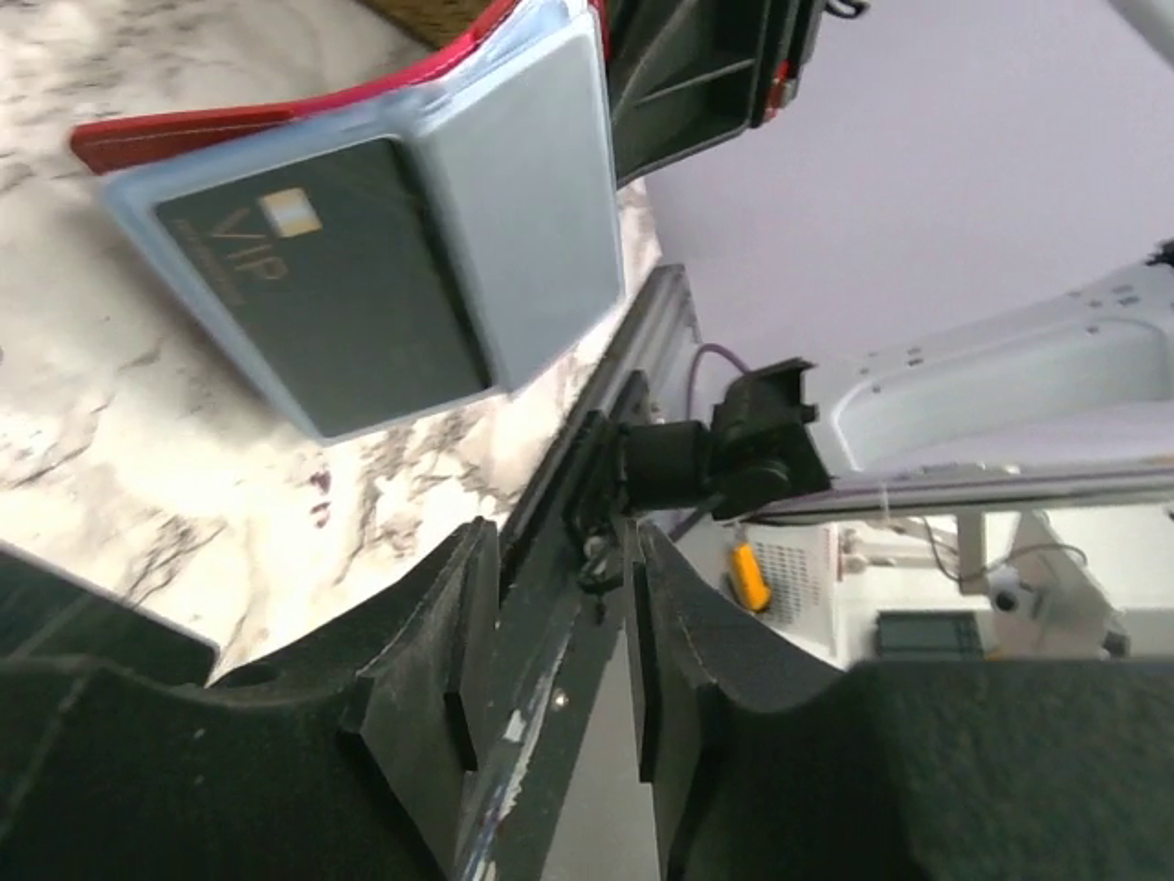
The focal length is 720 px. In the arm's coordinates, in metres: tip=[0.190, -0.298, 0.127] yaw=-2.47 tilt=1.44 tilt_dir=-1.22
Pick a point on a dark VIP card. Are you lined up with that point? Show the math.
Dark VIP card: at (323, 256)
Where the gripper would land if it went straight down: (168, 576)
Gap right in the image ≈ -0.027 m (measured parallel to the ground, though from here the point appears right of the landing spot)
Gap up in the image ≈ 0.065 m
Image right, in the arm's axes = (cos(yaw), sin(yaw)) = (cos(-2.47), sin(-2.47)) = (-0.783, -0.622)
Image up, in the arm's axes = (-sin(yaw), cos(yaw)) = (0.622, -0.783)
Move = gap right × image right + gap up × image up = -0.027 × (-0.783, -0.622) + 0.065 × (0.622, -0.783) = (0.062, -0.034) m
Target = tip + move = (0.190, -0.298) + (0.062, -0.034) = (0.252, -0.332) m
Distance to move = √(0.062² + (-0.034)²) = 0.071 m
Lined up (within 0.02 m)? 0.071 ≥ 0.02, so no
